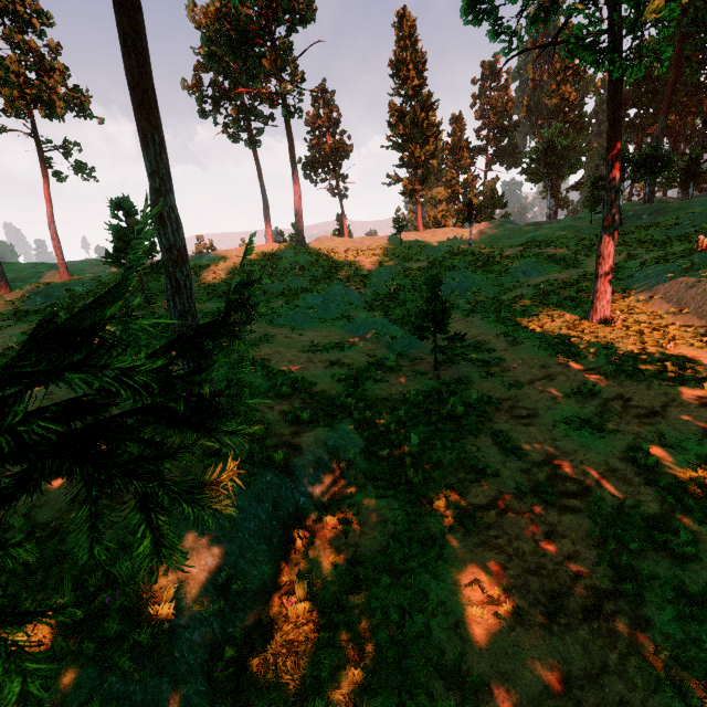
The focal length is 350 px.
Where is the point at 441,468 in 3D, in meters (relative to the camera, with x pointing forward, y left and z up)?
(7.96, -1.98, -2.60)

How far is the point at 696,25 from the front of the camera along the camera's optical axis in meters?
28.0

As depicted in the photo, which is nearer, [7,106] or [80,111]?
[7,106]

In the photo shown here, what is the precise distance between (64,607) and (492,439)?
8.81 metres

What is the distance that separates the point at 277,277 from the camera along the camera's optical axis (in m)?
26.3

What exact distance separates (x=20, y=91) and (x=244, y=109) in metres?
19.0

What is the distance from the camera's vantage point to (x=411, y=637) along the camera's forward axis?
15.5 ft

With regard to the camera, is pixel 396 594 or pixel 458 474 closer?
pixel 396 594

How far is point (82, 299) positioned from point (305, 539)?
26.4 meters

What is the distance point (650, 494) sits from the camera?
6.91 m

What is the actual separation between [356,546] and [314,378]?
7.10 m

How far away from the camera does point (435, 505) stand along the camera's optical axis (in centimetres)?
684

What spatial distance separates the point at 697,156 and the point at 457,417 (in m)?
42.1

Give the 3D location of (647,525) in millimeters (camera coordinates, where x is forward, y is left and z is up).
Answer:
(6227, -5186, -3026)

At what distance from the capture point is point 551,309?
17422mm

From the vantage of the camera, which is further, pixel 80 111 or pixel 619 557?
pixel 80 111

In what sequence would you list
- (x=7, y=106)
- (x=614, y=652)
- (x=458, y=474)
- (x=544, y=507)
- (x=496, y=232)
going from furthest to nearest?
(x=496, y=232), (x=7, y=106), (x=458, y=474), (x=544, y=507), (x=614, y=652)

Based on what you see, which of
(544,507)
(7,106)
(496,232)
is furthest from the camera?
(496,232)

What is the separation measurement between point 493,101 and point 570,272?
48.0 metres

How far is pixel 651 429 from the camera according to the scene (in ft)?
29.1

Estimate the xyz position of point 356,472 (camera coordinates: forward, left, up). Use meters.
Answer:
(8.12, -0.06, -2.73)

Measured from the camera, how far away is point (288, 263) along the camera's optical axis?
28781mm

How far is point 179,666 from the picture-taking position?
14.2 feet
